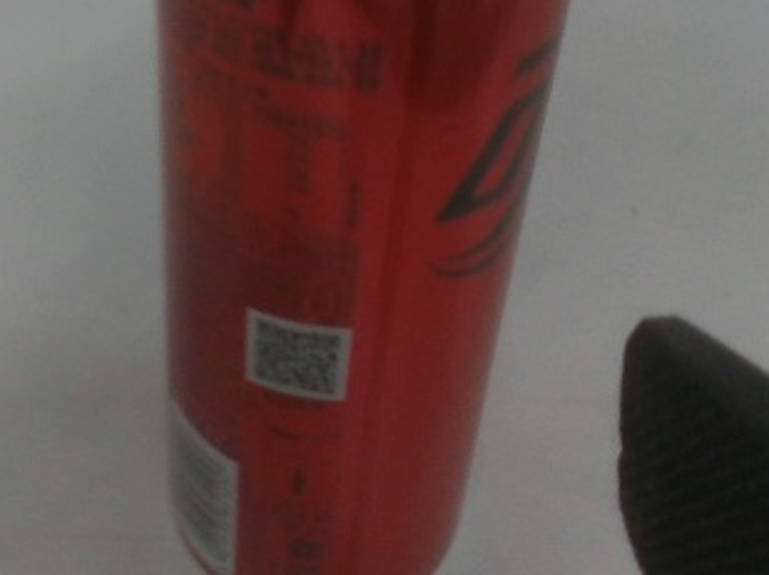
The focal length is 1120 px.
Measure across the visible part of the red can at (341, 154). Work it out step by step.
Physical size: about 5.2 cm
Edges: (165, 154), (533, 154)
Apparent size = 533 - 165 = 368 px
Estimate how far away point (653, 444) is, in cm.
11.0
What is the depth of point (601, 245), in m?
0.283
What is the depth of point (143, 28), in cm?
36.5
